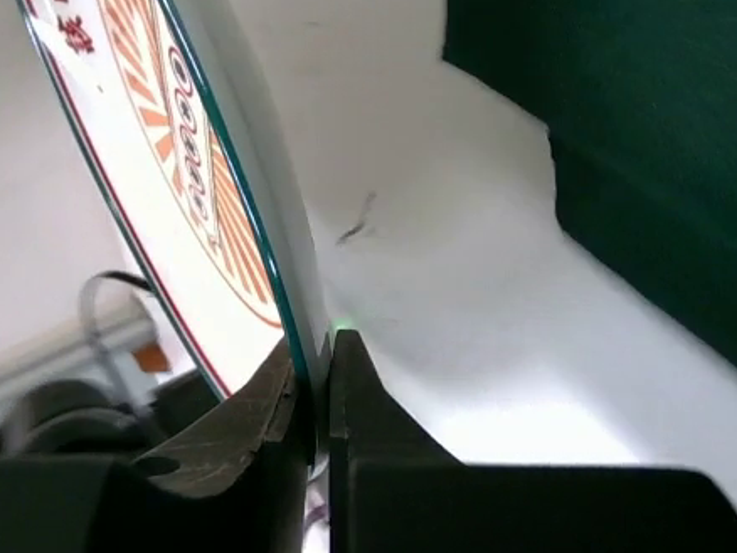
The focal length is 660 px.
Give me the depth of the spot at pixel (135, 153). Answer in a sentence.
The range from the camera to the spot at pixel (135, 153) is 213 mm.
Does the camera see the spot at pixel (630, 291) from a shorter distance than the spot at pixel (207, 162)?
yep
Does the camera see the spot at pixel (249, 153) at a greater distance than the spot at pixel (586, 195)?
nope
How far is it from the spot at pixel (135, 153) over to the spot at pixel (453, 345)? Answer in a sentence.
The straight-line distance between the spot at pixel (135, 153) and the spot at pixel (453, 345) is 121 mm.
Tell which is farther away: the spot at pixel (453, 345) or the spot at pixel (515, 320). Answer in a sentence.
Comparing the spot at pixel (515, 320) and the spot at pixel (453, 345), the more distant object is the spot at pixel (453, 345).
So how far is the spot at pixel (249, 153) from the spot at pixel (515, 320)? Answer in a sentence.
The distance from the spot at pixel (249, 153) to the spot at pixel (515, 320) is 104 mm.
